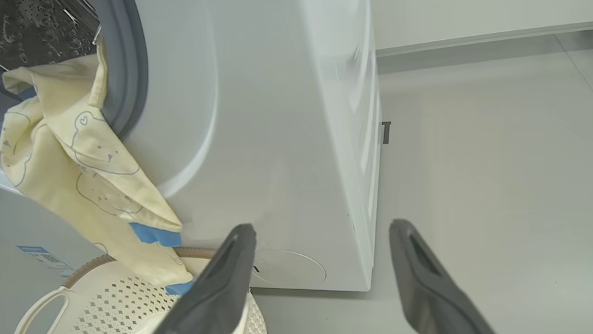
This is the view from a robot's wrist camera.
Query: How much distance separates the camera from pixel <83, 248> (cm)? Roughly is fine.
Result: 54 centimeters
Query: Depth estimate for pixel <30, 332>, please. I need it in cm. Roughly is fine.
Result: 46 centimeters
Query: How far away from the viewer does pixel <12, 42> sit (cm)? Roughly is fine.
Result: 45 centimeters
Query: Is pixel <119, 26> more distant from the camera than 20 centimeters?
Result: yes
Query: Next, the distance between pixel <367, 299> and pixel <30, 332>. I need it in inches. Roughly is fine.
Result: 18 inches
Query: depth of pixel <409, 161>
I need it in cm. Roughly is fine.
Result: 66 centimeters
